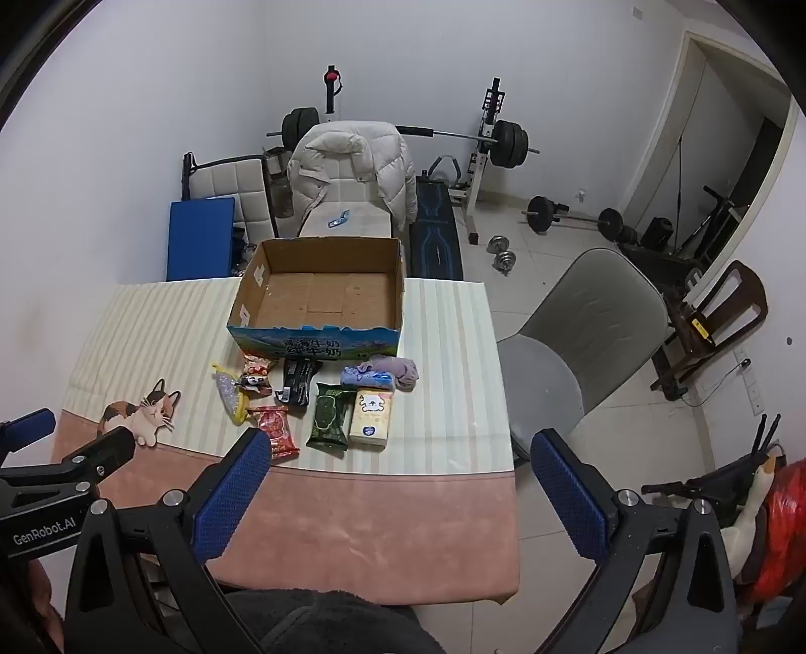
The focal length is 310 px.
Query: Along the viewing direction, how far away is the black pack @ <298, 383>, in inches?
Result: around 21.7 in
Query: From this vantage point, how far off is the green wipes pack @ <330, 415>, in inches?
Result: around 19.4 in
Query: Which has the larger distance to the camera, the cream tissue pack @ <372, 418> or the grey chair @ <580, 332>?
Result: the grey chair
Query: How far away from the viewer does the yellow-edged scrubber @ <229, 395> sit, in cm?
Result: around 51.3 cm
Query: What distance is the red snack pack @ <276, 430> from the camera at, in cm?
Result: around 49.0 cm
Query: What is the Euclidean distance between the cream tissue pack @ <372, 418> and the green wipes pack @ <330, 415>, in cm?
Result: around 6.8 cm
